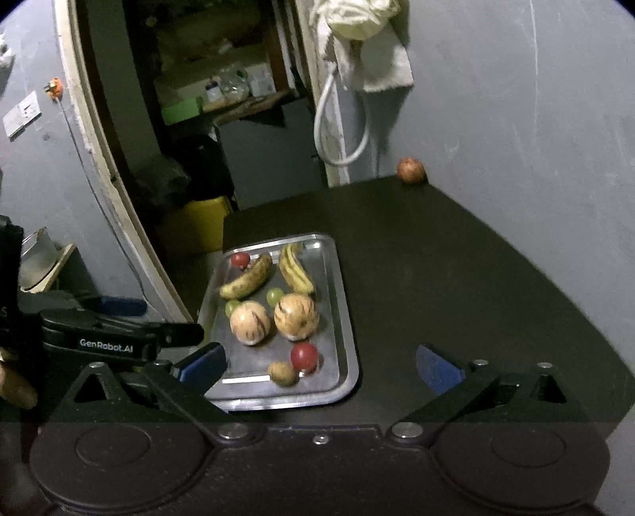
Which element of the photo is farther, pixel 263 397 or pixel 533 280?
pixel 533 280

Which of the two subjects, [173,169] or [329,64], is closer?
[329,64]

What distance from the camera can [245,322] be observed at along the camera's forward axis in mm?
339

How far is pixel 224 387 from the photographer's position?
31.8 cm

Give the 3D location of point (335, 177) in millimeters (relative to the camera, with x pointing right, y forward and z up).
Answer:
(45, 975, 325)

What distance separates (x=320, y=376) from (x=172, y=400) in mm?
268

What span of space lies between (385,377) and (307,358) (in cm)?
8.7

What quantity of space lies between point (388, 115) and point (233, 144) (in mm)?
689

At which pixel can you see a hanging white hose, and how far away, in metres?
(318,126), 0.698 metres

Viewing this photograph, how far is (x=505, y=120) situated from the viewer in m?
0.35

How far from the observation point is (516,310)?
0.33m

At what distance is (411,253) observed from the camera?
0.46 meters

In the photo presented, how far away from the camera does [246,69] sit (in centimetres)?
165.6

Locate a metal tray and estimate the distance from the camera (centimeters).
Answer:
[345, 318], 35.9 centimeters

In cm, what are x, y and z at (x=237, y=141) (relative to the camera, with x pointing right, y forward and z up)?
(-35.0, 111.5, 54.6)

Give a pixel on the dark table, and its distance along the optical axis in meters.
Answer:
(457, 258), 0.429 meters

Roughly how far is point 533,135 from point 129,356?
51.2 centimetres

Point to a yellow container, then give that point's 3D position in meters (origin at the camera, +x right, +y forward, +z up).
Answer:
(203, 222), at (-0.754, 1.763, 0.320)

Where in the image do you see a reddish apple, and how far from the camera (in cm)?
(411, 170), 61.1 cm

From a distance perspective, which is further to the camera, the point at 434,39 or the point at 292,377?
the point at 434,39

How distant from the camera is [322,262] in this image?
0.47m

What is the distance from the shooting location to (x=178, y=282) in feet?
3.82
